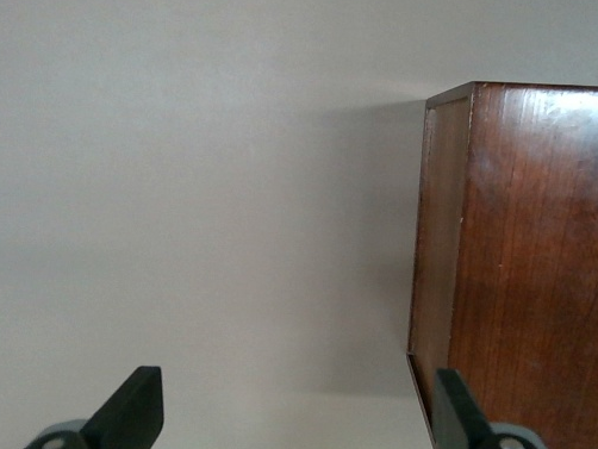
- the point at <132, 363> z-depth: 26.4 inches
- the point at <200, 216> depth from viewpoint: 24.5 inches
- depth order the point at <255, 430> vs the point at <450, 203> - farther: the point at <255, 430>
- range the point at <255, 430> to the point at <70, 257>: 14.0 inches
